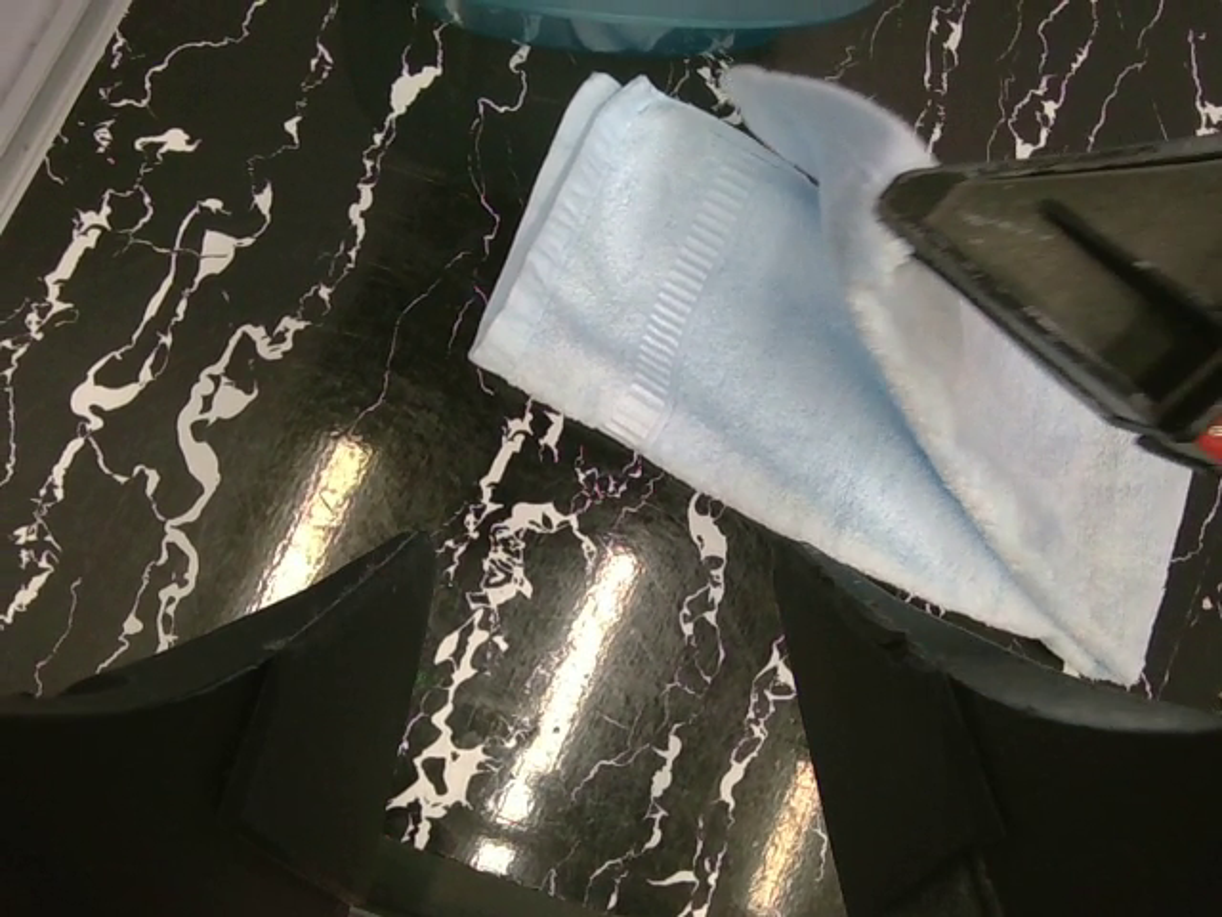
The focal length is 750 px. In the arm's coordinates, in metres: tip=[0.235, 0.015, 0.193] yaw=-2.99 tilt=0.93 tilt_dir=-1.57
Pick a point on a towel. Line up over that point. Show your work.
Towel: at (707, 295)
Going straight down, the gripper lands at: (523, 530)
Offset right in the image ~ 0.081 m
Offset up in the image ~ 0.108 m
Image right, in the arm's axes = (cos(yaw), sin(yaw)) = (cos(-2.99), sin(-2.99)) = (-0.989, -0.151)
Image up, in the arm's axes = (-sin(yaw), cos(yaw)) = (0.151, -0.989)
Move = offset right * image right + offset up * image up = 0.081 * (-0.989, -0.151) + 0.108 * (0.151, -0.989) = (-0.064, -0.119) m
Target = tip + move = (0.235, 0.015) + (-0.064, -0.119) = (0.171, -0.104) m
Distance to move = sqrt((-0.064)**2 + (-0.119)**2) = 0.135 m
Lined up before moving (within 0.02 m)? 0.135 >= 0.02, so no
